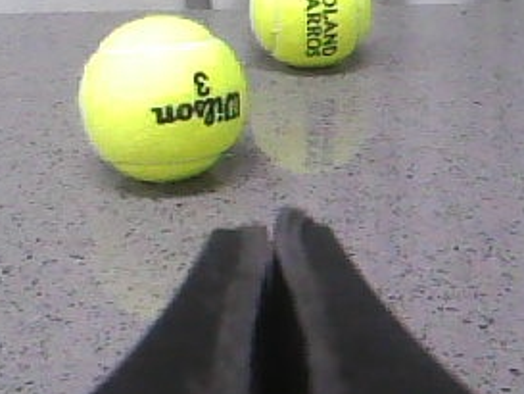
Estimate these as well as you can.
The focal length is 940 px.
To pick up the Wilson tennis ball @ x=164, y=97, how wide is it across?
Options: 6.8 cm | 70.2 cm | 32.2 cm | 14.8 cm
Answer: 6.8 cm
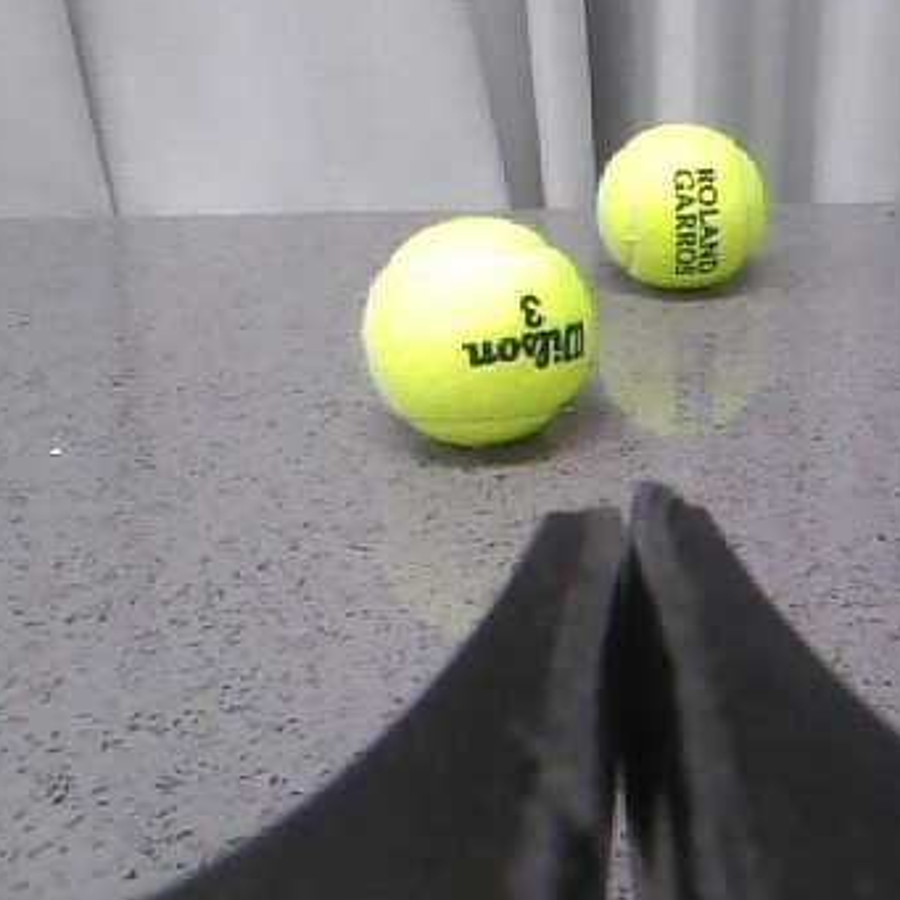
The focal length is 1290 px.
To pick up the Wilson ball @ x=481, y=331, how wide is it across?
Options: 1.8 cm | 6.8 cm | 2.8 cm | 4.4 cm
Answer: 6.8 cm
